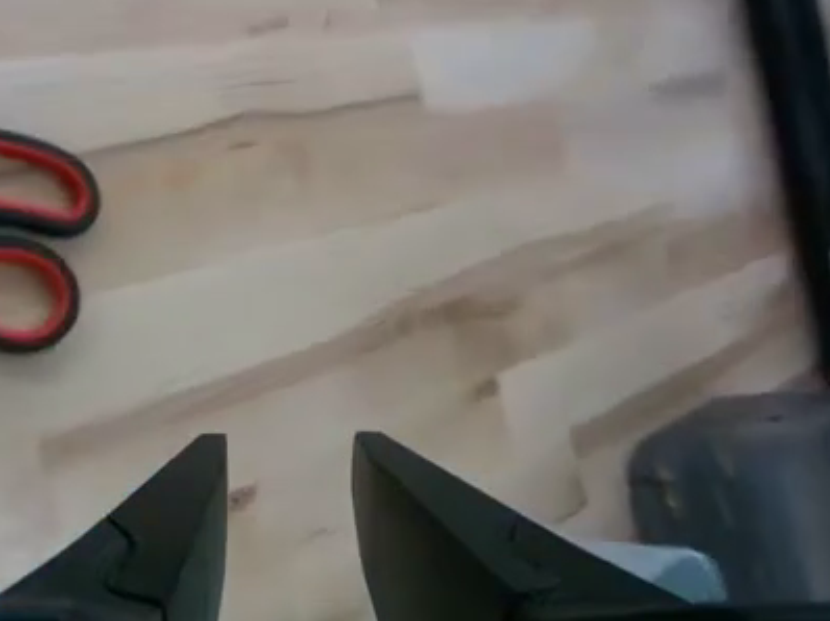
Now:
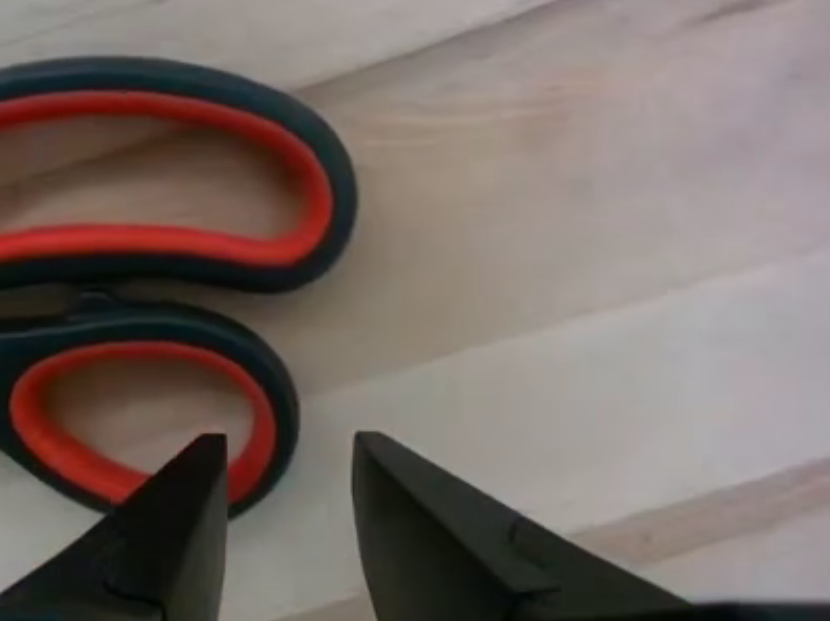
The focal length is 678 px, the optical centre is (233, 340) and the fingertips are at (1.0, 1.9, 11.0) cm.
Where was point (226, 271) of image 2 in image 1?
[44, 224]
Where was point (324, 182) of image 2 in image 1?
[87, 190]
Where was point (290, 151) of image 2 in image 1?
[73, 177]
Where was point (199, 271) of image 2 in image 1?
[30, 224]
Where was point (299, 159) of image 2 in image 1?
[77, 181]
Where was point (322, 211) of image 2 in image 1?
[86, 202]
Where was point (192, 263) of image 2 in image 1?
[29, 219]
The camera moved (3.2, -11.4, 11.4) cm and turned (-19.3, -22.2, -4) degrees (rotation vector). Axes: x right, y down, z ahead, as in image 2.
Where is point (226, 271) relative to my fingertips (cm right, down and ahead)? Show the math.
In image 1: (44, 224)
Lens distortion: small
Corrected for the turn = (44, 224) rotated by (19.3, 22.2, 4) degrees = (326, -36)
Disparity in y = -36 - 271 = -307 px
Pixels from centre = -36 - 340 = -376 px
Depth = (focal length * move down - pixels from centre * move ahead) / disparity = (678 * (-11.4) - (-376) * 11.4) / (-307) = (-7729.2 - (-4286.4)) / (-307) = -3442.8 / (-307) = 11.2 cm
Right of the camera = (x - centre x) * depth / focal length = (226 - 233) * 11.2 / 678 = -0.1 cm
Down from the camera = (y - centre y) * depth / focal length = (271 - 340) * 11.2 / 678 = -1.1 cm
From the fingertips = (right, down, depth) - fingertips = (-0.1, -1.1, 11.2) - (1.0, 1.9, 11.0) = (-1.1, -3.0, 0.2) cm
Would the fingertips close on that exact spot? no
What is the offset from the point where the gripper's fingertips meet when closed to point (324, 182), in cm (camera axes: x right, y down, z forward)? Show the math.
In image 1: (87, 190)
Lens distortion: small
Corrected for the turn = (87, 190) rotated by (19.3, 22.2, 4) degrees = (375, -83)
Disparity in y = -83 - 182 = -265 px
Pixels from centre = -83 - 340 = -423 px
Depth = (focal length * move down - pixels from centre * move ahead) / disparity = (678 * (-11.4) - (-423) * 11.4) / (-265) = (-7729.2 - (-4822.2)) / (-265) = -2907 / (-265) = 11.0 cm
Right of the camera = (x - centre x) * depth / focal length = (324 - 233) * 11.0 / 678 = 1.5 cm
Down from the camera = (y - centre y) * depth / focal length = (182 - 340) * 11.0 / 678 = -2.6 cm
From the fingertips = (right, down, depth) - fingertips = (1.5, -2.6, 11.0) - (1.0, 1.9, 11.0) = (0.5, -4.5, 0.0) cm
Would the fingertips close on that exact spot? no
